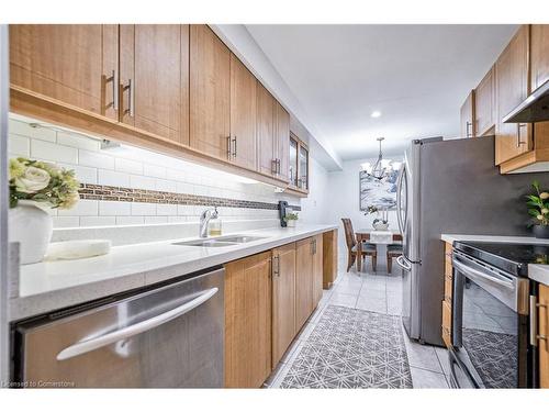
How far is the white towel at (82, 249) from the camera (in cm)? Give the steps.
Edges: (45, 252), (111, 247)
Real span ≈ 23.8 cm
Span in the image = √((111 − 45)² + (252 − 247)²) = 66 px
Focal length ≈ 240 px
Depth = focal length × real span / span in the image = 240 × 23.8 / 66 = 86.5 cm
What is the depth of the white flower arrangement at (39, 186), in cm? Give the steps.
Edges: (8, 183), (79, 183)
Real span ≈ 21.8 cm
Span in the image = 79 − 8 = 71 px
Depth = focal length × real span / span in the image = 240 × 21.8 / 71 = 73.7 cm
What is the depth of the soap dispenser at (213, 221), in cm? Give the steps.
Edges: (215, 207), (215, 236)
Real span ≈ 21.7 cm
Span in the image = 236 − 207 = 29 px
Depth = focal length × real span / span in the image = 240 × 21.7 / 29 = 179.6 cm
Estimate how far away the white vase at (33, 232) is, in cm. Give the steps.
Edges: (28, 200), (28, 264)
Real span ≈ 19.6 cm
Span in the image = 264 − 200 = 64 px
Depth = focal length × real span / span in the image = 240 × 19.6 / 64 = 73.5 cm
